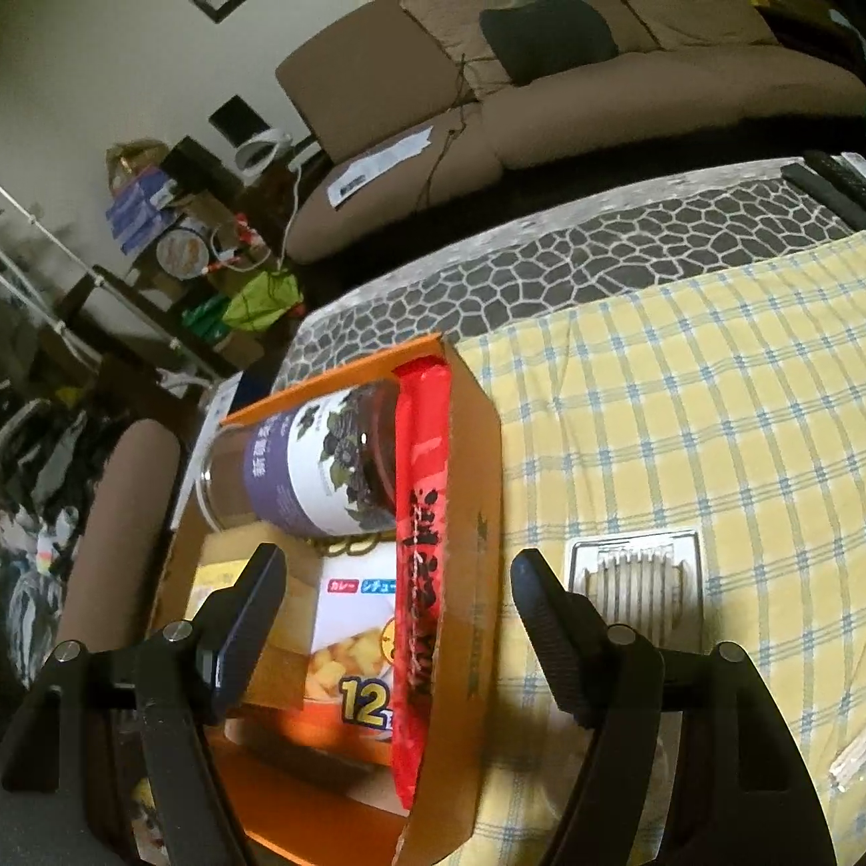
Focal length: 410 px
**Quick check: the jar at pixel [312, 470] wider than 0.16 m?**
nope

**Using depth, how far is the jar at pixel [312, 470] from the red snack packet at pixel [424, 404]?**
About 0.072 m, straight-line.

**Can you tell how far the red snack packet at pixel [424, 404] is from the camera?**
Close to 0.217 m.

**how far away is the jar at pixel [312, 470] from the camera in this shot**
0.228 m from the camera.

